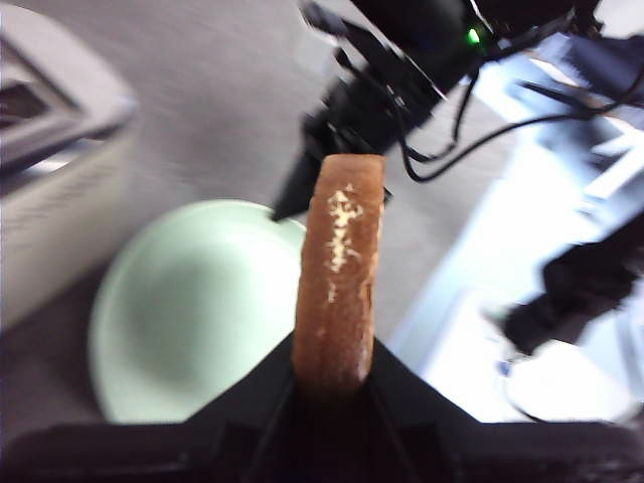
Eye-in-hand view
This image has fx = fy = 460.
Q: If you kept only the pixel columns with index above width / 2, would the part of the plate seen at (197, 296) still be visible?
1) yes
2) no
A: 2
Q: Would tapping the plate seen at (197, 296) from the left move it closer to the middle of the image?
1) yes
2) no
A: 1
